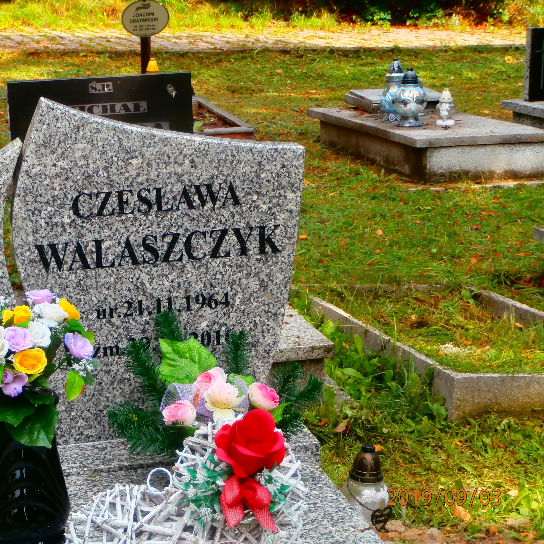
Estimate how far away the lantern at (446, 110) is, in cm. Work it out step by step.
Opposite edges: (445, 88), (445, 128)
Real size ≈ 20.2 cm
Size in the image = 128 − 88 = 40 px
Focal length ≈ 1450 px
Distance from the camera = focal length × real size ÷ size in the image = 1450 × 20.2 ÷ 40 = 732.2 cm
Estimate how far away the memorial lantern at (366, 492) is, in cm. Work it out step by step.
Opposite edges: (362, 445), (383, 529)
Real size ≈ 18.5 cm
Size in the image = √((383 − 362)² + (529 − 445)²) = 87 px
Distance from the camera = focal length × real size ÷ size in the image = 1450 × 18.5 ÷ 87 = 308.3 cm
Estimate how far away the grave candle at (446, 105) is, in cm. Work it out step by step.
Opposite edges: (445, 88), (445, 128)
Real size ≈ 20.3 cm
Size in the image = 128 − 88 = 40 px
Distance from the camera = focal length × real size ÷ size in the image = 1450 × 20.3 ÷ 40 = 735.9 cm
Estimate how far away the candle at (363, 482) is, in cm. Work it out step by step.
Opposite edges: (361, 445), (382, 529)
Real size ≈ 18.3 cm
Size in the image = √((382 − 361)² + (529 − 445)²) = 87 px
Distance from the camera = focal length × real size ÷ size in the image = 1450 × 18.3 ÷ 87 = 305.0 cm
